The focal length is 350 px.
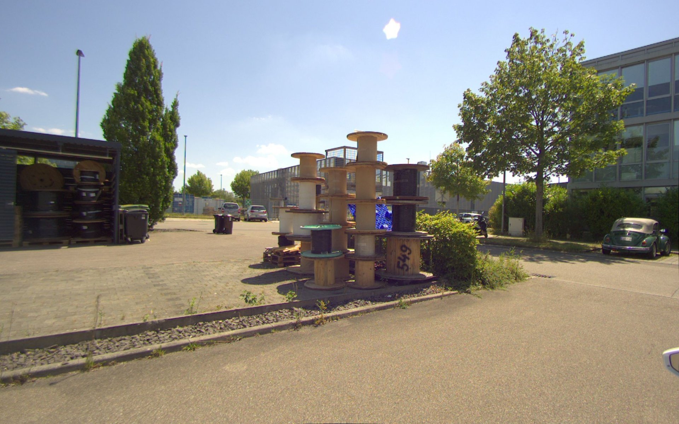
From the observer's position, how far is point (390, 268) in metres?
7.10

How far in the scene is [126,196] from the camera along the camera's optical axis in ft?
53.4

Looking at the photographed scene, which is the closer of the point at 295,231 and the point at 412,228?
the point at 295,231

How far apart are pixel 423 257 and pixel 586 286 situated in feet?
11.1

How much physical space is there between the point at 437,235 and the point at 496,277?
149 centimetres

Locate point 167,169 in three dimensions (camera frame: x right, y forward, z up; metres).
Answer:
(-8.99, 17.86, 2.21)

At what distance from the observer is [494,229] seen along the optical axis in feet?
74.1

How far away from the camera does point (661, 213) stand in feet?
57.5

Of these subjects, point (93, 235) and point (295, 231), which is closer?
point (295, 231)

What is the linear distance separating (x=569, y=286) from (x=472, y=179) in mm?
21484

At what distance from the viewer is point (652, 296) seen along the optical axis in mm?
6515

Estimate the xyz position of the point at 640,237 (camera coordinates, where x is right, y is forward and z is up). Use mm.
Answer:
(11153, 13001, -821)

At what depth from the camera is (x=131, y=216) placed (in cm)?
1261

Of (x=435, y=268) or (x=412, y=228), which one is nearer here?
(x=435, y=268)

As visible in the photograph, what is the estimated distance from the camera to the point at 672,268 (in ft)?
33.1

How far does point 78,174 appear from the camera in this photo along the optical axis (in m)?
12.3

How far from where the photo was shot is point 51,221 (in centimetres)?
1202

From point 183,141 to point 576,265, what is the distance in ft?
110

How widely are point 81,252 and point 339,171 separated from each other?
26.0 feet

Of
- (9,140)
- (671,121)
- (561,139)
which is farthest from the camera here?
(671,121)

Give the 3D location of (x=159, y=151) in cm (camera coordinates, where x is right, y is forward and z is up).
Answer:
(-898, 1715, 299)

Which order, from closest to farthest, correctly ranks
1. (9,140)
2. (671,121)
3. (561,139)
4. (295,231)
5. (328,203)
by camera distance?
1. (328,203)
2. (295,231)
3. (9,140)
4. (561,139)
5. (671,121)

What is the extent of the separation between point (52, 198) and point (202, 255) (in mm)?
6782
